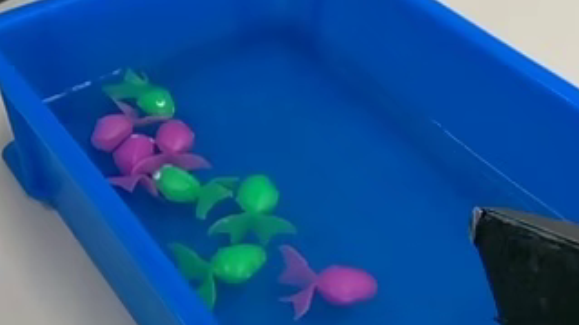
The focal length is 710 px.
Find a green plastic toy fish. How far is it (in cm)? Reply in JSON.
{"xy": [155, 100], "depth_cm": 35.9}
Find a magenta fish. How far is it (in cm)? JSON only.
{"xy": [340, 284], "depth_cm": 28.7}
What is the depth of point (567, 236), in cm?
7.7
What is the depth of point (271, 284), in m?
0.294
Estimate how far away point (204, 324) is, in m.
0.213
